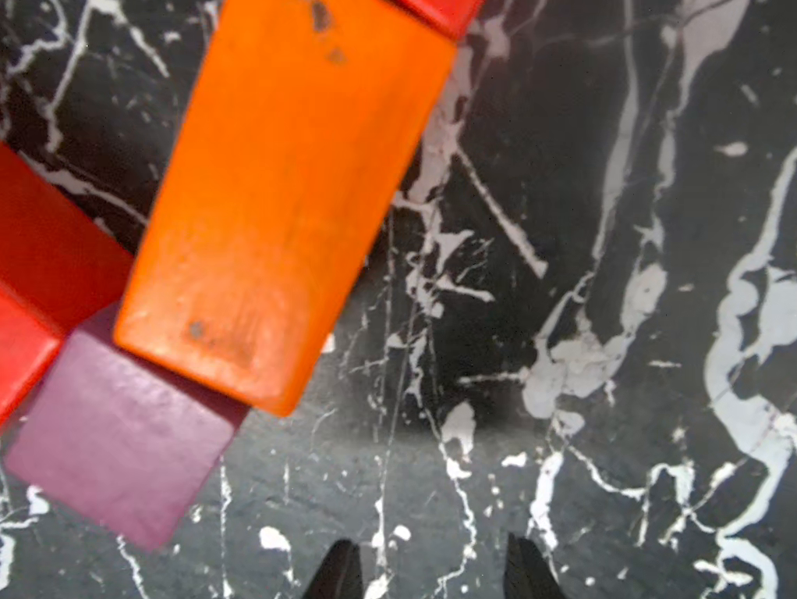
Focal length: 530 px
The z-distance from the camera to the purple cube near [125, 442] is 8.5 centimetres.
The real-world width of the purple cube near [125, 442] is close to 2.9 centimetres.
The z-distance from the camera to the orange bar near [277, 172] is 7.3 centimetres.
